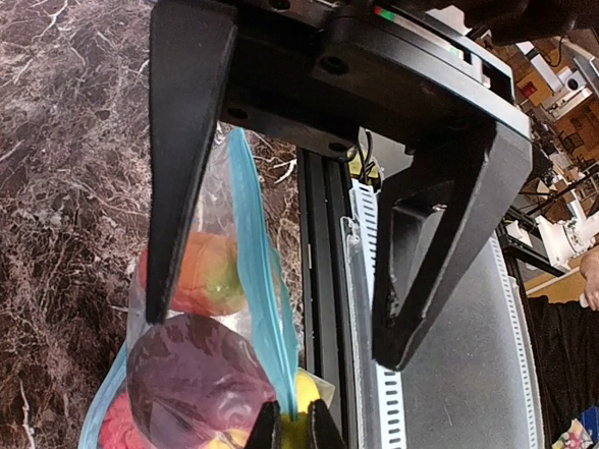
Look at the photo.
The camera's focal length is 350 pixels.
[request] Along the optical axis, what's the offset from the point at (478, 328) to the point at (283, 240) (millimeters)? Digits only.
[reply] -118
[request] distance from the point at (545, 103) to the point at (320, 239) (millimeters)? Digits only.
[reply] 5015
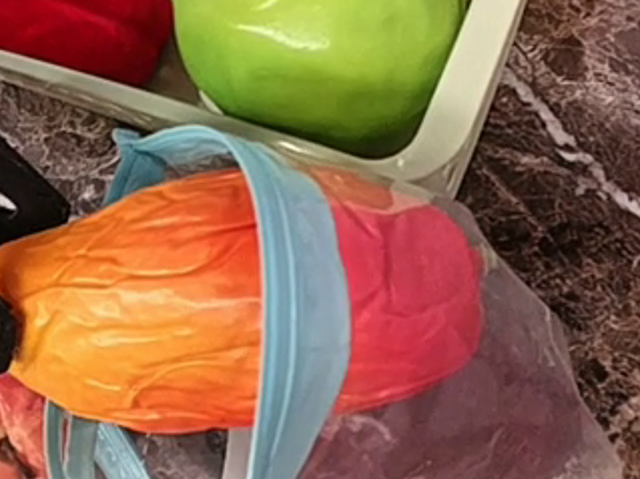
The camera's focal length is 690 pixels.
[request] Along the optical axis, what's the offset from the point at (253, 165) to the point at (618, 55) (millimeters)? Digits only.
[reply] 111
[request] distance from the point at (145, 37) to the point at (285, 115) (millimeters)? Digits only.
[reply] 121
